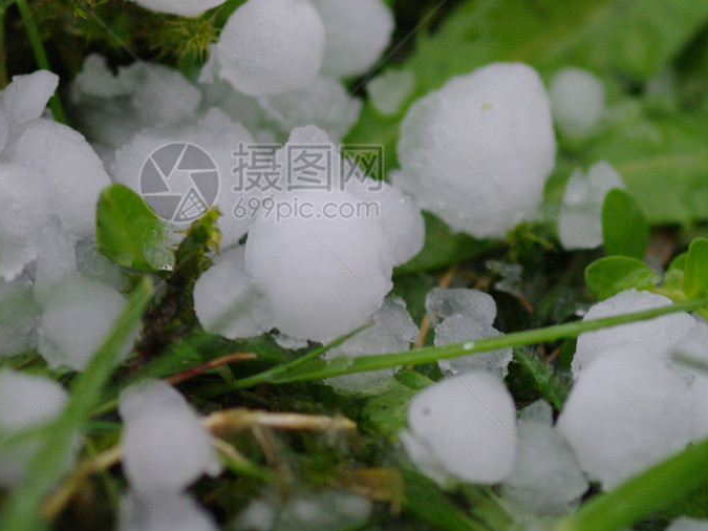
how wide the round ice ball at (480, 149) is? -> About 11 millimetres, judging by the image.
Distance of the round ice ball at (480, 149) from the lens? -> The camera is 86 millimetres from the round ice ball at (480, 149).
